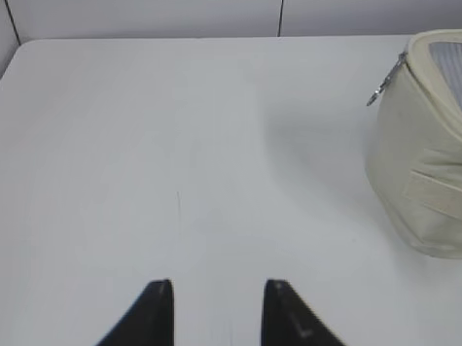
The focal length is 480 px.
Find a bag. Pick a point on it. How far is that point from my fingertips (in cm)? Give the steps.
Where the fingertips would meet: at (217, 324), depth ≈ 12.0 cm
Bag: at (443, 159), depth ≈ 36.8 cm
Ahead = object depth − fingertip depth = 36.8 − 12.0 = 24.8 cm
Right of the fingertips ≈ 17.8 cm
Down from the fingertips ≈ -5.3 cm
Straight-line distance = √(ahead² + right² + down²) = √(24.8² + 17.8² + (-5.3)²) = 31.0 cm
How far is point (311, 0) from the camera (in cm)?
70.2
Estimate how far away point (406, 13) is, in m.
0.723
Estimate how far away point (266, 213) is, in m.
0.466
